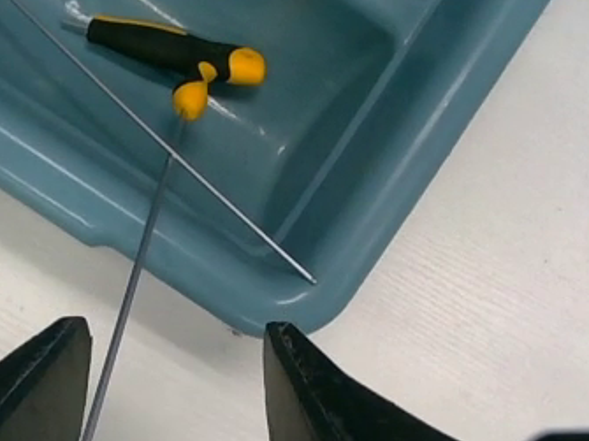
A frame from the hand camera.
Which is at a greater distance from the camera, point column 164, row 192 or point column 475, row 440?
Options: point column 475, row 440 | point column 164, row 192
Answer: point column 475, row 440
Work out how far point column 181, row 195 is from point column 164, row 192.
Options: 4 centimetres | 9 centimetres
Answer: 4 centimetres
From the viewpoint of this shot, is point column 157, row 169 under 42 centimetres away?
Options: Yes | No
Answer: Yes
